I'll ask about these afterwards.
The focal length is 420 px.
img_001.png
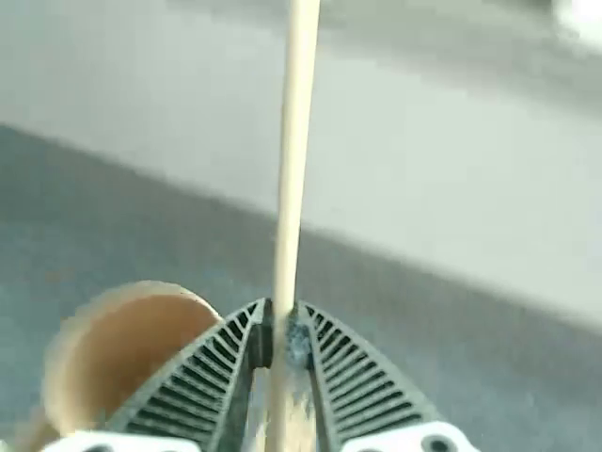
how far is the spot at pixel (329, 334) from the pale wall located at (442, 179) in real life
about 35 cm
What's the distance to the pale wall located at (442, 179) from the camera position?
about 42 cm
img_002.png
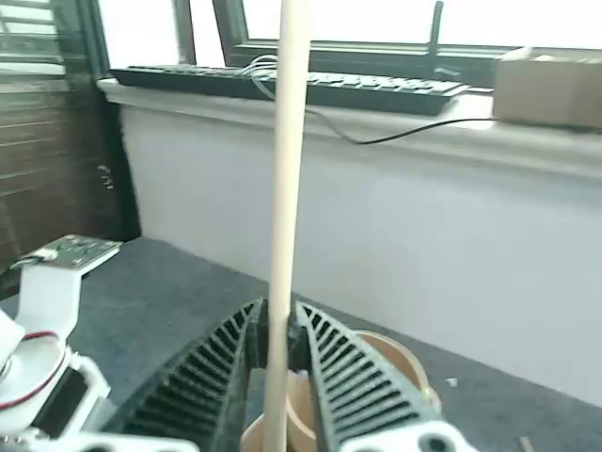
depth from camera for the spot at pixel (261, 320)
about 12 cm
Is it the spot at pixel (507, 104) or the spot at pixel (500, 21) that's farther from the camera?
the spot at pixel (500, 21)
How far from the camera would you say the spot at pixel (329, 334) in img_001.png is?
about 11 cm
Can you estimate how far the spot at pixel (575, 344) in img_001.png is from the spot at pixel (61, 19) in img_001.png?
about 63 cm
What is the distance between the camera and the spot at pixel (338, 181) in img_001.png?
about 46 cm
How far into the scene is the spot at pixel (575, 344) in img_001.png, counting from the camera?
about 45 cm
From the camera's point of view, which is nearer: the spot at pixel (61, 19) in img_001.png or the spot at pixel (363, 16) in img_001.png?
the spot at pixel (363, 16) in img_001.png
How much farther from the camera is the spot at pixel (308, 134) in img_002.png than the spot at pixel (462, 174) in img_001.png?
9 cm
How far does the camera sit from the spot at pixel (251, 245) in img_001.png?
about 49 cm
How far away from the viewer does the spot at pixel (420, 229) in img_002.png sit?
about 47 cm
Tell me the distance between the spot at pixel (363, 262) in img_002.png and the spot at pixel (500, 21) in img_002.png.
about 37 cm
